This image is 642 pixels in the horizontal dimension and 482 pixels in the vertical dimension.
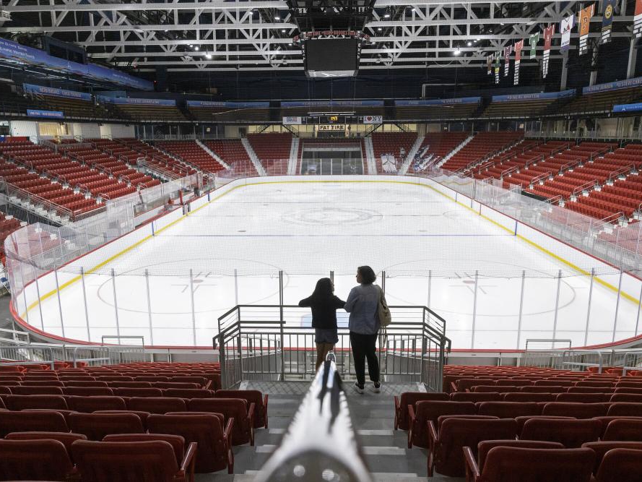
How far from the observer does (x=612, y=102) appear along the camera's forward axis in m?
27.7

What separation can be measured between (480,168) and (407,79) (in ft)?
47.8

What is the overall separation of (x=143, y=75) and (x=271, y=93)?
1140cm

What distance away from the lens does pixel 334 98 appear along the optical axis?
1746 inches

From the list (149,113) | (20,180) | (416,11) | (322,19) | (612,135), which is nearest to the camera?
(322,19)

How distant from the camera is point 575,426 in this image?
2.80 metres

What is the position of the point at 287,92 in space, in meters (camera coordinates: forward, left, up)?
(44.61, 3.15, 14.10)

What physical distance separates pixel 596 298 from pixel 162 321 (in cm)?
967

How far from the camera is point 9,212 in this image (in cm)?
1727

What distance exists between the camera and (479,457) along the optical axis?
7.88ft

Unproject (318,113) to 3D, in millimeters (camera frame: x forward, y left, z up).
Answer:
(38249, 235, 10322)

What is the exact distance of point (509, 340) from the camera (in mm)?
9106

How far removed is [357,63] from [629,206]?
1166 cm

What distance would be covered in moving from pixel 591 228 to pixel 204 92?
38.8m

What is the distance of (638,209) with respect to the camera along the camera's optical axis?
1741 cm

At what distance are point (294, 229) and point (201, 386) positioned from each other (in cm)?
1485

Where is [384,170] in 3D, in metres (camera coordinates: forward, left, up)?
(33.49, -4.52, 5.03)

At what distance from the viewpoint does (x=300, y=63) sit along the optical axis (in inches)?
1544

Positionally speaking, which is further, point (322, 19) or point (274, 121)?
point (274, 121)

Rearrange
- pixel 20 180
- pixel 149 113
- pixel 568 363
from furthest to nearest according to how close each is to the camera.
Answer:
pixel 149 113 → pixel 20 180 → pixel 568 363

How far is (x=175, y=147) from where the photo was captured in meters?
39.6

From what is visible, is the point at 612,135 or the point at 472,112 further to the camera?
the point at 472,112

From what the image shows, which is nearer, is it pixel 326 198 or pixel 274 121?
pixel 326 198
